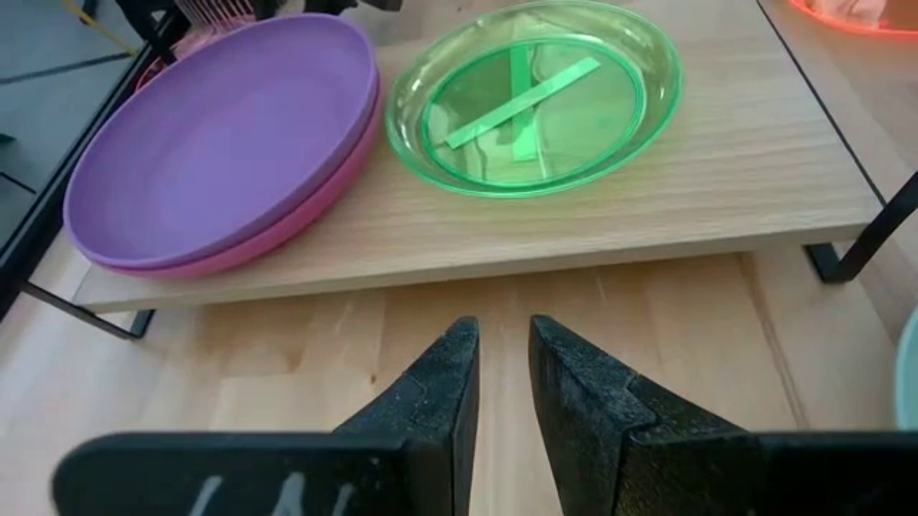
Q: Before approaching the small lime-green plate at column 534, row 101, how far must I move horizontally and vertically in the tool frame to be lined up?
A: Move the gripper 1.2 inches right and 2.0 inches up.
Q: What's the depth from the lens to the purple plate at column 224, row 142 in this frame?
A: Depth: 11.7 inches.
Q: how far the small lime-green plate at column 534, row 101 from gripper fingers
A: The gap is 7.6 inches.
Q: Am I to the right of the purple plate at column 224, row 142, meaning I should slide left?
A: Yes
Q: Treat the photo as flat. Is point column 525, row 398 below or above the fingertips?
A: In the photo, point column 525, row 398 is below the fingertips.
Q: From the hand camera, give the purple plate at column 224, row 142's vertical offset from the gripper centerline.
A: About 1.0 inches up.
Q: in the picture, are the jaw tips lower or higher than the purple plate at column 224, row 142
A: In the picture, the jaw tips appear lower than the purple plate at column 224, row 142.
